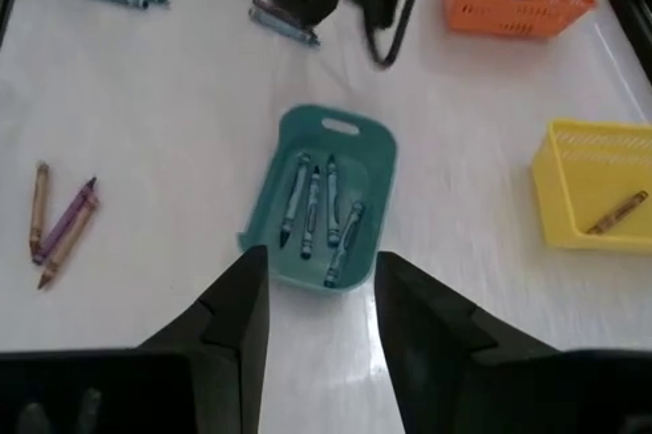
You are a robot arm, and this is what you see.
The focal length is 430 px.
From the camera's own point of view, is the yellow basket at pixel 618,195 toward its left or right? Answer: Right.
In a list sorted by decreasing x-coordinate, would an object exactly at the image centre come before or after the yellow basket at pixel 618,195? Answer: After.
